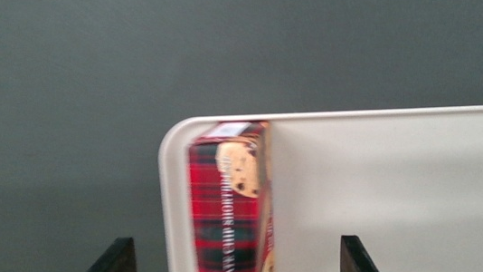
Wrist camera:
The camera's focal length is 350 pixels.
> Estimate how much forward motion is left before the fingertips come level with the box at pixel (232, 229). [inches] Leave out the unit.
0.7
